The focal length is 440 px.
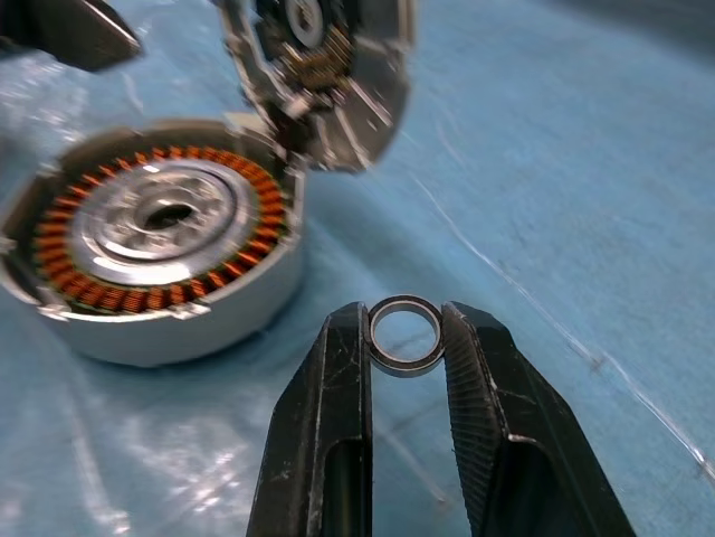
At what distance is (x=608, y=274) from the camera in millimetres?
169

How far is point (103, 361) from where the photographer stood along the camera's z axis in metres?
0.138

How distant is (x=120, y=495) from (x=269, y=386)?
47 millimetres

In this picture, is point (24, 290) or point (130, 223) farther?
point (130, 223)

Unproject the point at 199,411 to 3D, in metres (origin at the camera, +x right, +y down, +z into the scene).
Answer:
(-0.045, 0.041, 0.129)

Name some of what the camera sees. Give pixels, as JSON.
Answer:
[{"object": "small metal ring", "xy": [404, 366]}]

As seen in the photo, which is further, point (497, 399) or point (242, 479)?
point (242, 479)

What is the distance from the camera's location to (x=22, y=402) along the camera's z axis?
0.128m

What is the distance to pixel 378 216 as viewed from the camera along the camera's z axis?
7.32 inches

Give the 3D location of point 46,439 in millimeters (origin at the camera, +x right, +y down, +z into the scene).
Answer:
(-85, 46, 121)

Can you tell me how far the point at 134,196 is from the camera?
0.491 feet

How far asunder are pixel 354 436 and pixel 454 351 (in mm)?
36

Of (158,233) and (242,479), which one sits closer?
(242,479)

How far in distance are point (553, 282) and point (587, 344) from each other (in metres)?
0.027

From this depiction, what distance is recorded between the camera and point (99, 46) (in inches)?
6.27

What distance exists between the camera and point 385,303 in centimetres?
10.8

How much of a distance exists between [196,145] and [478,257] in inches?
4.68

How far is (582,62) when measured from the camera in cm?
28.9
